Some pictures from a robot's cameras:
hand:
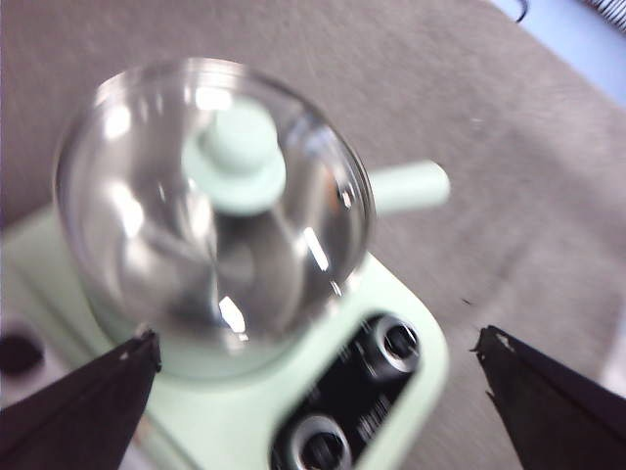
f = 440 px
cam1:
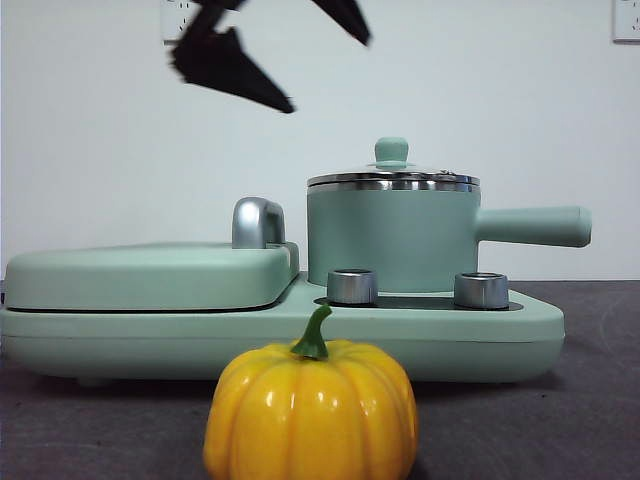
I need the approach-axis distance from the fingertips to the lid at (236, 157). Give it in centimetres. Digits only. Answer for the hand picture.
8.7

